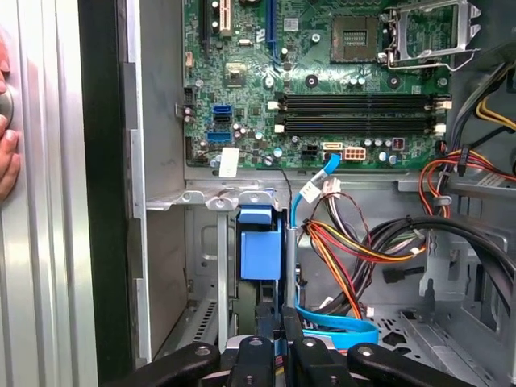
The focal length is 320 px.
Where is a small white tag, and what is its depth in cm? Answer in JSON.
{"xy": [230, 161], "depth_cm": 25.1}
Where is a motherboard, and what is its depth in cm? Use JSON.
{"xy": [322, 81], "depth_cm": 29.8}
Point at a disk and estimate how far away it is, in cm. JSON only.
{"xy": [260, 246], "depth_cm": 17.2}
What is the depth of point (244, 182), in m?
0.321
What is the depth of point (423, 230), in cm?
27.4
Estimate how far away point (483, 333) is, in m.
0.244
